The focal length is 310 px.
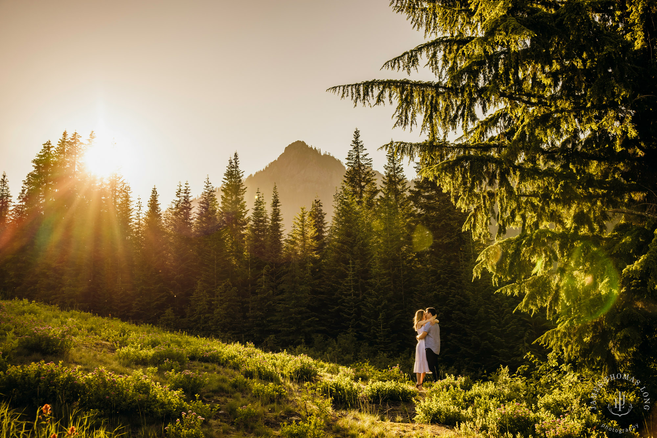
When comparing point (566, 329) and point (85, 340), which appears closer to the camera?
point (566, 329)

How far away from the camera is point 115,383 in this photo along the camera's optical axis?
17.3ft

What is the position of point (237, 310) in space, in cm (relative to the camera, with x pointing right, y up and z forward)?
(-837, -847, 2814)

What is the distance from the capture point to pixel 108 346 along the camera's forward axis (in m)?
8.69

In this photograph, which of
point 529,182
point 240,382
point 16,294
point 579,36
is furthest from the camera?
point 16,294

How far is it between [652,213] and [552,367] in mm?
4592

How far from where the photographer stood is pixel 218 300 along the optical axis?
2794cm

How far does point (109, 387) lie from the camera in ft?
16.8

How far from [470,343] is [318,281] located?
13036 millimetres

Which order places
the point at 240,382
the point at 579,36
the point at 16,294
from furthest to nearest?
1. the point at 16,294
2. the point at 240,382
3. the point at 579,36

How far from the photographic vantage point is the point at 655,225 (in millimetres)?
5113

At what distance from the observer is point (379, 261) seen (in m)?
26.0

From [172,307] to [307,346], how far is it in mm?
15149

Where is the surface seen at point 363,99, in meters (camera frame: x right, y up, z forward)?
(0.79, 2.71, 6.92)

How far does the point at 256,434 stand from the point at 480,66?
24.6ft

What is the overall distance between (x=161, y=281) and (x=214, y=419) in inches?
1173

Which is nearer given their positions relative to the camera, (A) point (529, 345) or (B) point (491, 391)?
(B) point (491, 391)

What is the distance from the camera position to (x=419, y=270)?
83.9 feet

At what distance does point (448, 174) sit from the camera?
5934 millimetres

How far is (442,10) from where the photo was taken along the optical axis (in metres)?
6.86

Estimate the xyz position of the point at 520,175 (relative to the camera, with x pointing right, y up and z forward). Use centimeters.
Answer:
(361, 82, 573)

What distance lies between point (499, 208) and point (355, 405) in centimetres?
530

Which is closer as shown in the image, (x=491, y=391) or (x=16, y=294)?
(x=491, y=391)
